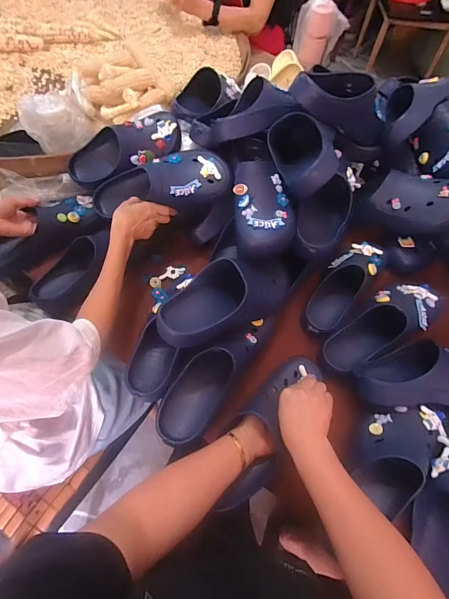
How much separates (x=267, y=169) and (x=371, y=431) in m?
0.49

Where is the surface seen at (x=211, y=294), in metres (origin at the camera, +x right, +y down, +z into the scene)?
(-0.024, -0.009, 0.576)

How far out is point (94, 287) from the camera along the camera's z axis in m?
0.55

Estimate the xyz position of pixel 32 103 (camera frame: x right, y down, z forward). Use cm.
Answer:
(-42.1, -43.0, 71.6)

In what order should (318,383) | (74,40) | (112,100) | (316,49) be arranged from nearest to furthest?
(318,383)
(112,100)
(316,49)
(74,40)

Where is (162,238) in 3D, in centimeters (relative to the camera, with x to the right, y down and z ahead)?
(-14.1, -13.9, 74.8)

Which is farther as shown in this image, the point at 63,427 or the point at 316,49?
the point at 316,49

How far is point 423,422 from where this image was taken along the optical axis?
545mm

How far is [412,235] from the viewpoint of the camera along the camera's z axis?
0.72m

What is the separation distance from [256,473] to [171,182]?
54.7cm

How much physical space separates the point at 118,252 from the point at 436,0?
2531 millimetres

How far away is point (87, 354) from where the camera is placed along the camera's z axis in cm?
47.4

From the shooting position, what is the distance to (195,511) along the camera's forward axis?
435 millimetres

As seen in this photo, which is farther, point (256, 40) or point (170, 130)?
point (256, 40)

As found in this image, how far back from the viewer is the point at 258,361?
2.084ft

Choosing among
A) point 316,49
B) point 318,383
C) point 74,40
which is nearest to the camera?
point 318,383

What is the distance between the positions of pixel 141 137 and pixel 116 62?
25.2 cm

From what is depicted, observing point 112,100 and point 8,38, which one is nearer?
point 112,100

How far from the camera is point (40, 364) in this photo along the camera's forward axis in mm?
408

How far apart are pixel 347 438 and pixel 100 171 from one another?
739 millimetres

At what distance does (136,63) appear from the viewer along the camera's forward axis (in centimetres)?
80.2

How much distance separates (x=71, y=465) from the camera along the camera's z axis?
64.2 cm

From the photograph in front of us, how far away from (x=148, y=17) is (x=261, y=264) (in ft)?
3.84
